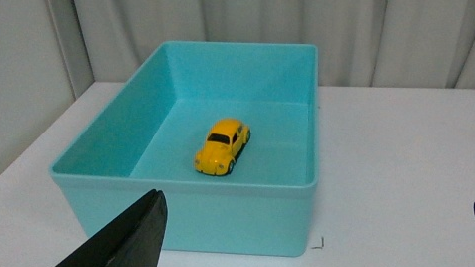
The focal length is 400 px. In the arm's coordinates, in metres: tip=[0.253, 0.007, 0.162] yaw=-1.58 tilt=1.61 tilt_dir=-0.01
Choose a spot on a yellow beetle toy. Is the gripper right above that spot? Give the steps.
Yellow beetle toy: pixel (223, 146)
Spot straight below the gripper: below the image
Offset right in the image ~ -0.079 m
Offset up in the image ~ 0.322 m
Image right, in the arm's axes = (cos(yaw), sin(yaw)) = (cos(-1.58), sin(-1.58)) = (-0.009, -1.000)
Image up, in the arm's axes = (-sin(yaw), cos(yaw)) = (1.000, -0.009)
Move = offset right * image right + offset up * image up = -0.079 * (-0.009, -1.000) + 0.322 * (1.000, -0.009) = (0.323, 0.076) m
New position = tip + move = (0.253, 0.007) + (0.323, 0.076) = (0.576, 0.083) m
Distance to move = sqrt(0.323**2 + 0.076**2) = 0.332 m
Lined up (within 0.02 m)? 0.332 >= 0.02, so no
